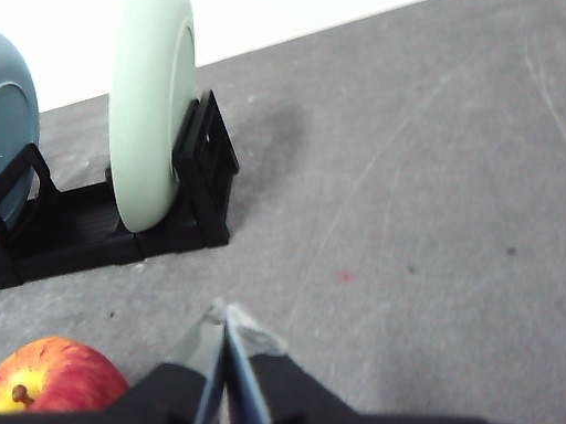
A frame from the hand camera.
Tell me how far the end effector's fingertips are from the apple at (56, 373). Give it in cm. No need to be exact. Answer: roughly 12 cm
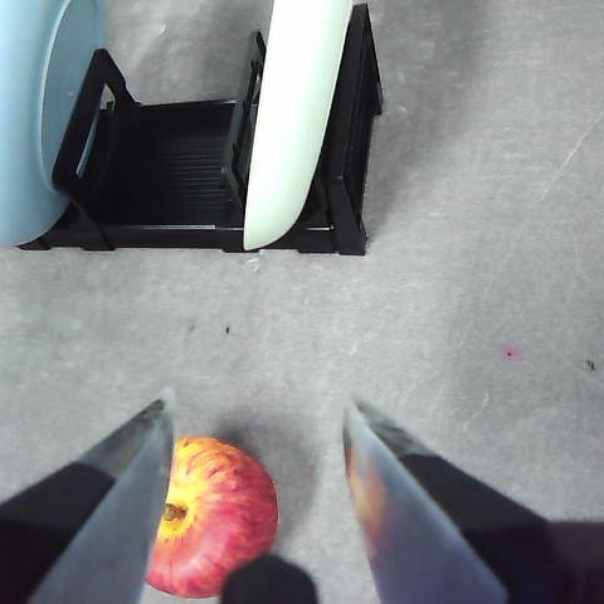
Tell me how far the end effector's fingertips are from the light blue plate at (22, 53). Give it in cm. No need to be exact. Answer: roughly 22 cm
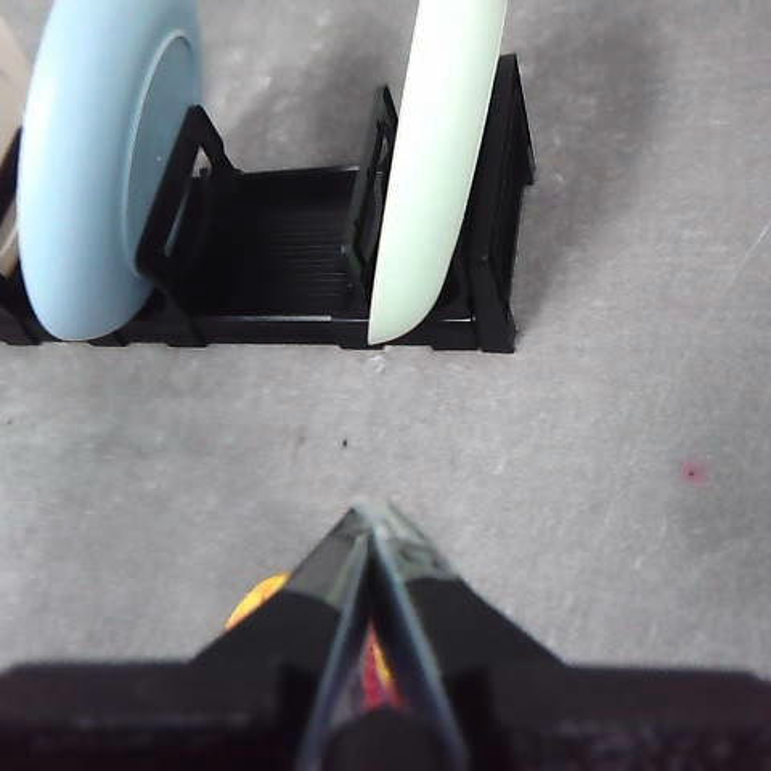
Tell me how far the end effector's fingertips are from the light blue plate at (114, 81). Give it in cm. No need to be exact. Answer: roughly 23 cm
